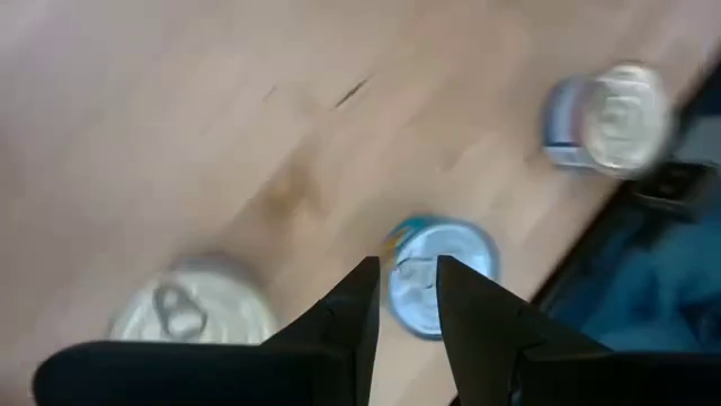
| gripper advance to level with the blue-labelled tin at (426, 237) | 12.5 cm |
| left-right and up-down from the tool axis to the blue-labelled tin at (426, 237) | right 3.1 cm; down 4.6 cm |
